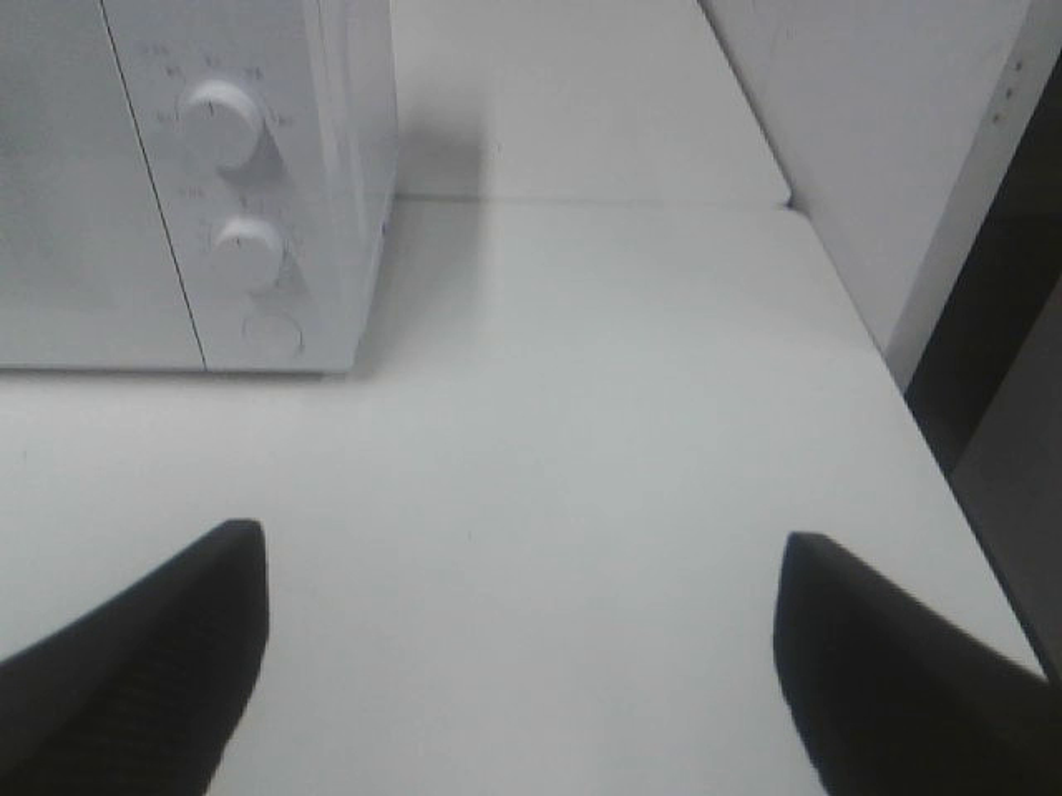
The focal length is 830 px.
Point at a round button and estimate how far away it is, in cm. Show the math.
Location: (223, 123)
Opposite edges: (202, 156), (237, 86)
Size in the image = sqrt((237 - 202)**2 + (156 - 86)**2) = 78 px
Physical size ~ 3.9 cm
Depth = focal length * physical size / size in the image = 830 * 3.9 / 78 = 41.5 cm
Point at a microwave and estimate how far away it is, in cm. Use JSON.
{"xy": [201, 148], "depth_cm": 41.6}
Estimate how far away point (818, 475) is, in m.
0.50
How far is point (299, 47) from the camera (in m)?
0.40
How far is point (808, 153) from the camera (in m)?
0.73
